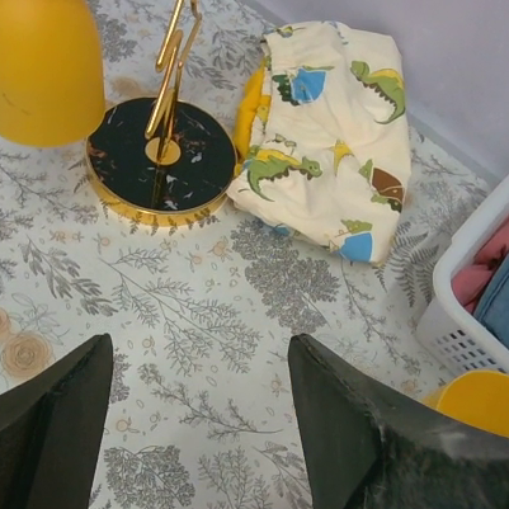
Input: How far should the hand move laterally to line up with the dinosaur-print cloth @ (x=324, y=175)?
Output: Right by 11.8 centimeters.
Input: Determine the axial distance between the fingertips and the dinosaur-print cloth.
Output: 31.0 centimeters.
